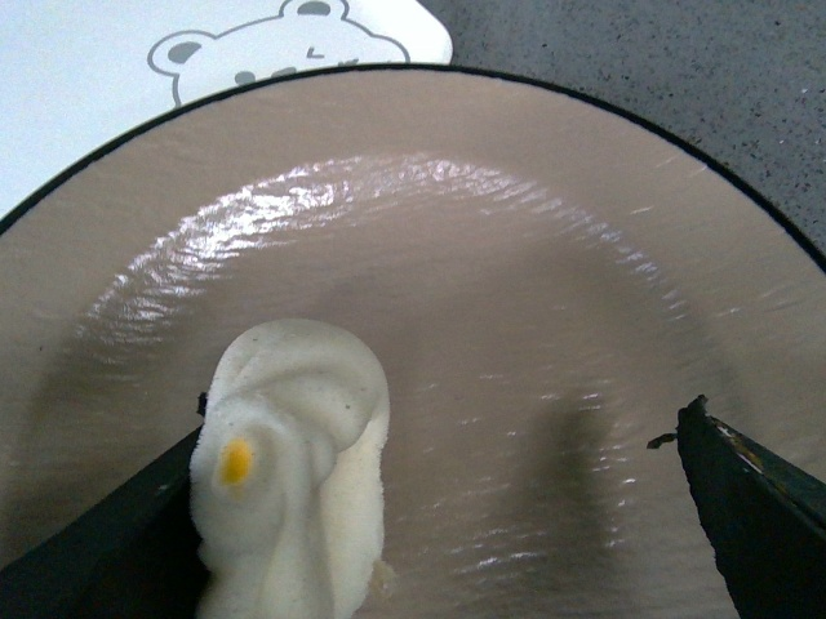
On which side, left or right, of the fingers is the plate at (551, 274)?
Right

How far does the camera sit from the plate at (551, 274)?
0.147 m

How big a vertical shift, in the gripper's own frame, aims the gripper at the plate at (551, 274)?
Up: 0.007 m

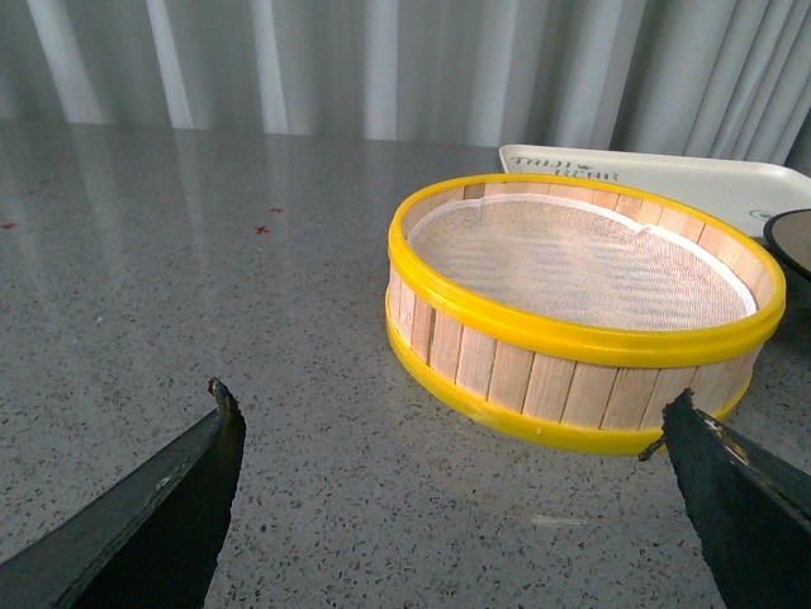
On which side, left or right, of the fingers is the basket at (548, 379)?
Right

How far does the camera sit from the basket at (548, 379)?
0.222 m

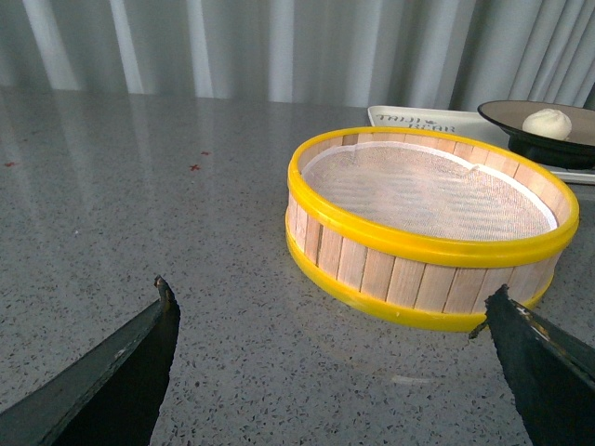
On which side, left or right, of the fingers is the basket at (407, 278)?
Right

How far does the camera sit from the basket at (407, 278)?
0.223 m

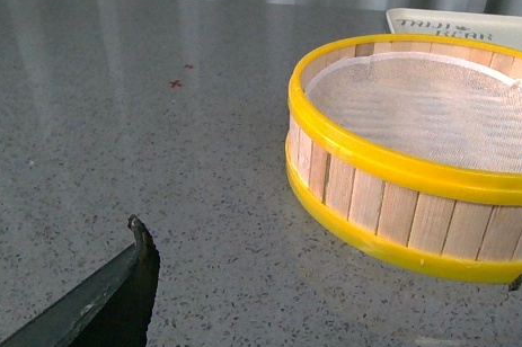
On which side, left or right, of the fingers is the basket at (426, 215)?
Right

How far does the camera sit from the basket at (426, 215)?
0.223 m

